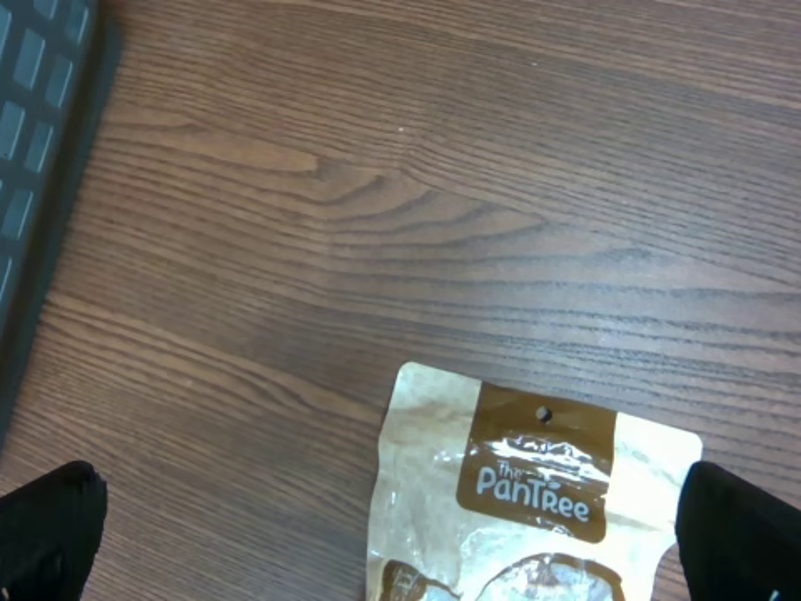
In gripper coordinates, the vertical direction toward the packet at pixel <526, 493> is down.
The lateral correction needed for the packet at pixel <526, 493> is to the right.
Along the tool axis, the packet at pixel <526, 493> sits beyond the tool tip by 5in.
